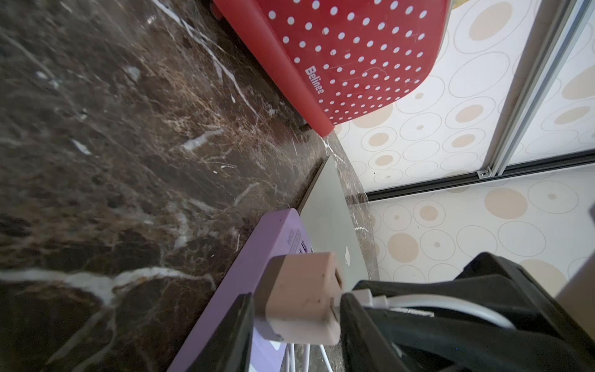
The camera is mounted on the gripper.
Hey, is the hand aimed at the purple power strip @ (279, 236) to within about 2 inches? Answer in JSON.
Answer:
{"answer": true}
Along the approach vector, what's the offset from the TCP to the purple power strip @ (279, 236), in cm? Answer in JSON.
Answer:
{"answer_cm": 6.4}
